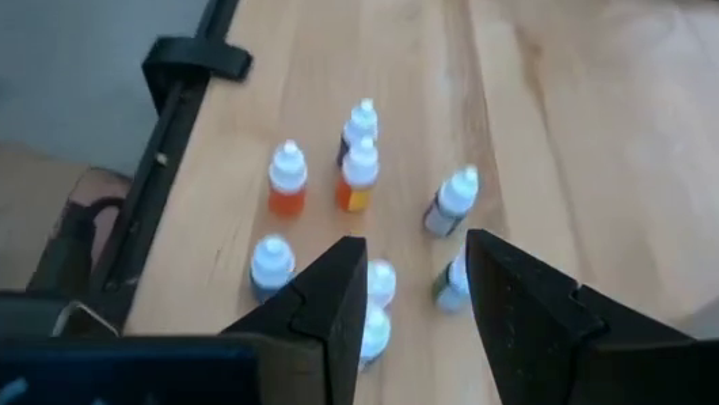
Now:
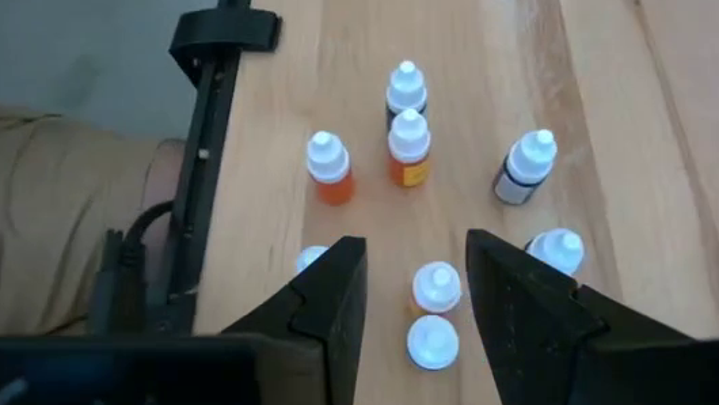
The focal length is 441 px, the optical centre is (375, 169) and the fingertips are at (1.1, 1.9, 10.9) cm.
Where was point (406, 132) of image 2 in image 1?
[360, 158]
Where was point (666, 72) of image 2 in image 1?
[560, 154]
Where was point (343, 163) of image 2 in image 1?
[302, 177]
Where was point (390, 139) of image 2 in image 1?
[344, 163]
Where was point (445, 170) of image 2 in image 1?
[382, 202]
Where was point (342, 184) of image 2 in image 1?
[297, 197]
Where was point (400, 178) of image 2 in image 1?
[346, 202]
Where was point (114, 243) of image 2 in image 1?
[74, 214]
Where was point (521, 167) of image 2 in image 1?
[450, 201]
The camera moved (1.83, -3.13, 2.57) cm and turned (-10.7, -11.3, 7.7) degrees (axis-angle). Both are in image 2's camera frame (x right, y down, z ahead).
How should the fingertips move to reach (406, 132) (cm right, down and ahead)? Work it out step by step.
Match in image 1: (360, 158)
Lens distortion: small
Corrected for the turn = (360, 158) rotated by (10.7, 11.3, -7.7) degrees = (441, 70)
Parallax in y = 70 − 132 = -62 px
Pixels from centre = 70 − 169 = -99 px
Depth = (focal length × move down − pixels from centre × move ahead) / parallax = (441 × (-3.13) − (-99) × 2.57) / (-62) = (-1380.33 − (-254.43)) / (-62) = -1125.9 / (-62) = 18.2 cm
Right of the camera = (x − centre x) × depth / focal length = (406 − 375) × 18.2 / 441 = 1.3 cm
Down from the camera = (y − centre y) × depth / focal length = (132 − 169) × 18.2 / 441 = -1.5 cm
Offset = (right, down, depth) − fingertips = (1.3, -1.5, 18.2) − (1.1, 1.9, 10.9) = (0.2, -3.4, 7.3) cm
Between the fingers? no
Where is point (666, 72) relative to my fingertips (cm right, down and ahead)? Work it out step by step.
Match in image 1: (560, 154)
Lens distortion: small
Corrected for the turn = (560, 154) rotated by (10.7, 11.3, -7.7) degrees = (671, 28)
Parallax in y = 28 − 72 = -44 px
Pixels from centre = 28 − 169 = -141 px
Depth = (focal length × move down − pixels from centre × move ahead) / parallax = (441 × (-3.13) − (-141) × 2.57) / (-44) = (-1380.33 − (-362.37)) / (-44) = -1017.96 / (-44) = 23.1 cm
Right of the camera ≈ 15.4 cm
Down from the camera ≈ -5.2 cm
Offset = (right, down, depth) − fingertips = (15.4, -5.2, 23.1) − (1.1, 1.9, 10.9) = (14.3, -7.1, 12.2) cm
Between the fingers? no
